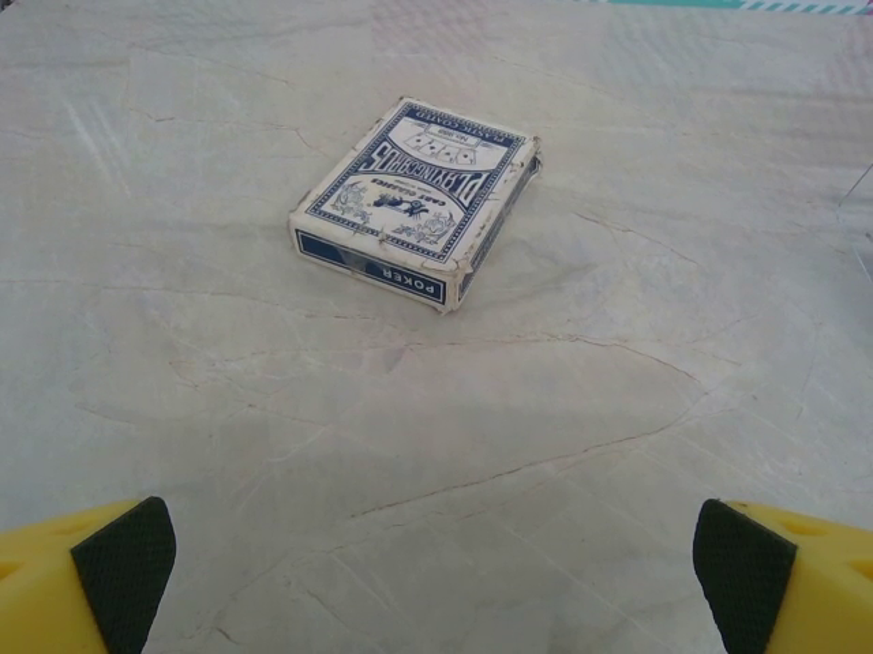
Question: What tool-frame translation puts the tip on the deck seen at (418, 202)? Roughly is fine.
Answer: 4 mm left, then 28 mm up, then 129 mm forward

